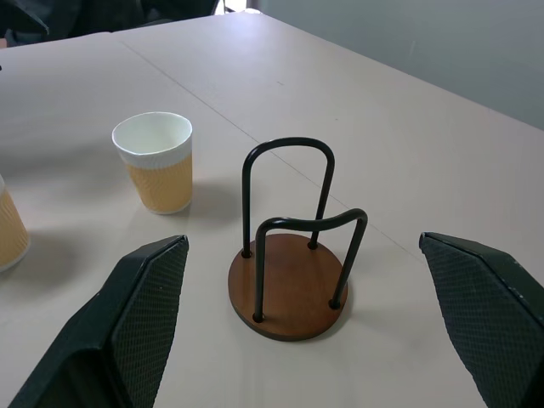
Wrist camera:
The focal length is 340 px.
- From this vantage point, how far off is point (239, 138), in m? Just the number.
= 0.463
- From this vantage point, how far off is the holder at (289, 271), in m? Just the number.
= 0.301
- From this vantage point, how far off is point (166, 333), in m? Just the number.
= 0.082
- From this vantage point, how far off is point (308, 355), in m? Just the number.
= 0.257
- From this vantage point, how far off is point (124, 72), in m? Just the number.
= 0.601
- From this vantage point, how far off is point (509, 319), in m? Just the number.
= 0.066
